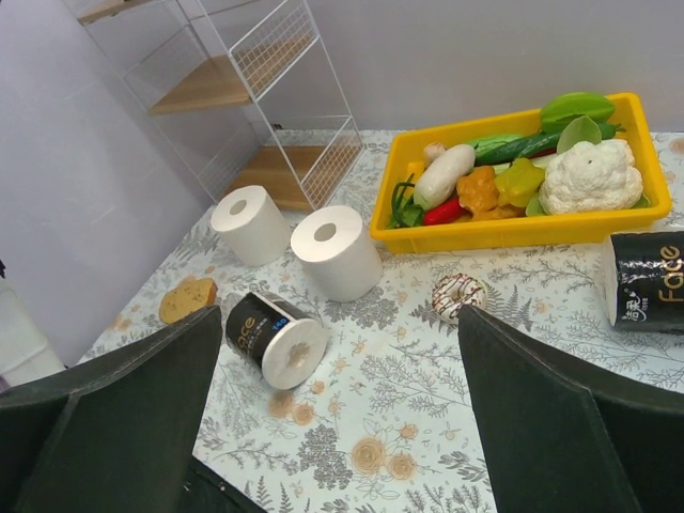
<question>Which sideways move, left or right, gets the gripper away from the white roll at (333, 246)?</question>
<answer>right</answer>
<question>If the goal is alignment with the carried roll at (276, 337), is the correct sideways move for the gripper right or left?</question>
<answer>left</answer>
<question>Considering only the image's vertical axis, to reach the white roll at (333, 246), which way does the carried roll at (276, 337) need to move?</question>
<answer>up</answer>
